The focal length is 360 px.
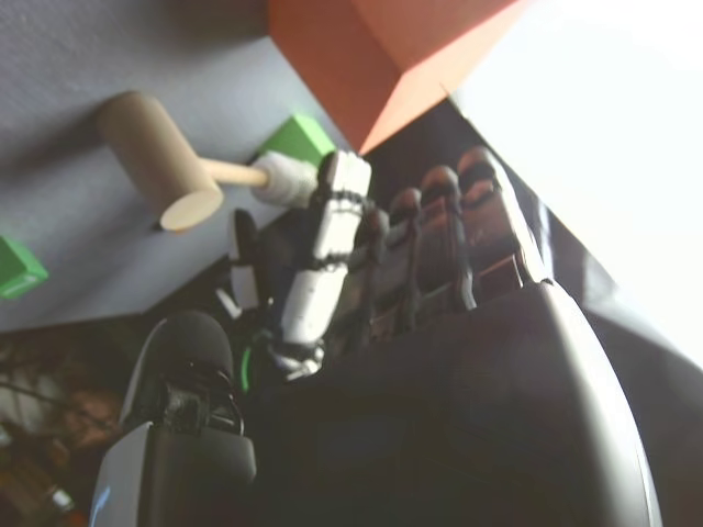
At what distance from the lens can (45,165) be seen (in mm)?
209

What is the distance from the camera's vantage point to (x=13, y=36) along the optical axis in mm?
137

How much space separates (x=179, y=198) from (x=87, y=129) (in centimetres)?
7.4

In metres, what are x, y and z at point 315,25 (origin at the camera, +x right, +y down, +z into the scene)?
(-0.032, -0.137, 0.194)

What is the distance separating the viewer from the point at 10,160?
0.188m

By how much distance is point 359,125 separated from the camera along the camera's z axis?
0.227 metres

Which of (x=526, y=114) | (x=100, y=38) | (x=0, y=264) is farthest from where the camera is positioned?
(x=526, y=114)

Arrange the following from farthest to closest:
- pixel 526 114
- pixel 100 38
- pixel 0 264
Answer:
pixel 526 114, pixel 0 264, pixel 100 38

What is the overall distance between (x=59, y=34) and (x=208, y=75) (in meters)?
0.100

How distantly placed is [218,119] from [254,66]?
0.055 m

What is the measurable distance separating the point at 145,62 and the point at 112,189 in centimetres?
12.5

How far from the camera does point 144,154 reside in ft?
0.655

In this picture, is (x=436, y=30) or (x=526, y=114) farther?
(x=526, y=114)

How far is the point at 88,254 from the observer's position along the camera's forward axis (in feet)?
1.135

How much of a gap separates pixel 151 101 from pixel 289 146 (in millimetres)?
194

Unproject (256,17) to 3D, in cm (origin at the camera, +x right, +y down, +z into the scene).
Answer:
(-7.5, -16.6, 22.5)

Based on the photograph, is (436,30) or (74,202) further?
(74,202)

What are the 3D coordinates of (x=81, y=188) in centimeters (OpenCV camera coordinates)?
(-20.8, -6.5, 25.3)

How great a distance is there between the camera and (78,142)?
211 mm

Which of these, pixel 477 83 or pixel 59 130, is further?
pixel 477 83

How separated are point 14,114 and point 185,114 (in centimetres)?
10.9

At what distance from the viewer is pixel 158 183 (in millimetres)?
199

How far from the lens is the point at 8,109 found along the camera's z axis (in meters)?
0.162
